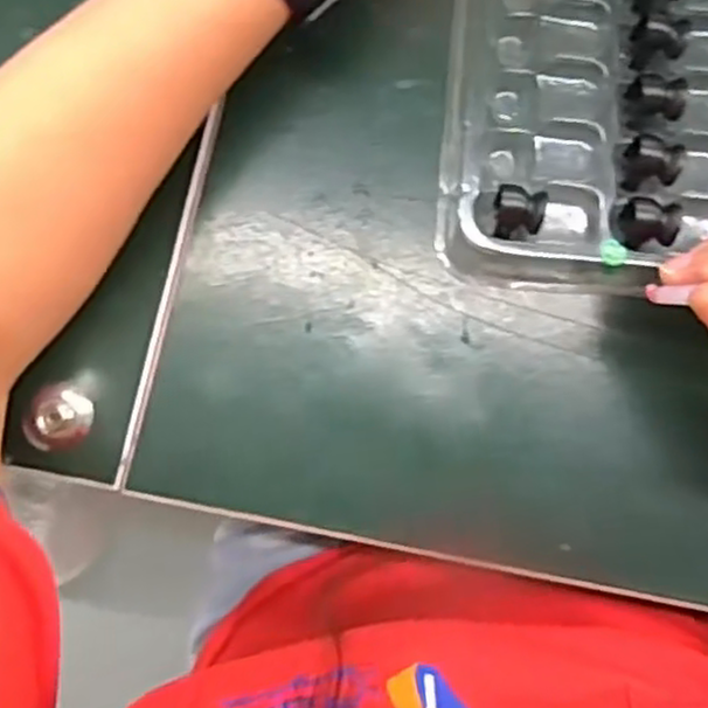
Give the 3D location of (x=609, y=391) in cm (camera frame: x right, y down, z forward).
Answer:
(9.7, 1.3, 31.0)

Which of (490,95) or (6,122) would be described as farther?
(490,95)

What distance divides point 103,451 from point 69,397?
0.03 meters

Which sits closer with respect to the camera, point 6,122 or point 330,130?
point 6,122

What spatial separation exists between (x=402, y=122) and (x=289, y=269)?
74 mm

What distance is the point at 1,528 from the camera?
24.2 cm

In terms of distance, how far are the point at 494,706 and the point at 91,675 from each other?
2.493ft

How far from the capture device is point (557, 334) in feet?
1.03

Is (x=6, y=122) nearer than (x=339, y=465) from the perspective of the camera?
Yes

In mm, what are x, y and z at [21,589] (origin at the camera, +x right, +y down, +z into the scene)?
(-86, 60, 244)

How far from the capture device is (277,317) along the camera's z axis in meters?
0.32

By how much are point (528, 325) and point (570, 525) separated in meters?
0.07

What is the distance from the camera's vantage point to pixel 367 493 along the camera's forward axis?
12.63 inches

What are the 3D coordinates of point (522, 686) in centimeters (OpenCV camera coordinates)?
(5.5, 10.3, 27.8)

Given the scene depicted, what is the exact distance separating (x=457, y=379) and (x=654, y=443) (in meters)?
0.08

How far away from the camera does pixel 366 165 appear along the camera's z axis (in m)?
0.33

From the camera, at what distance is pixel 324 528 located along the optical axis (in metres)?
0.32

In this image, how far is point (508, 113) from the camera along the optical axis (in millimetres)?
317

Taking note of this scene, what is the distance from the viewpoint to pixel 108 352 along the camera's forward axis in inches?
12.91

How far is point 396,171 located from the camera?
0.32 metres

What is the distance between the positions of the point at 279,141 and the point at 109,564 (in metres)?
0.72
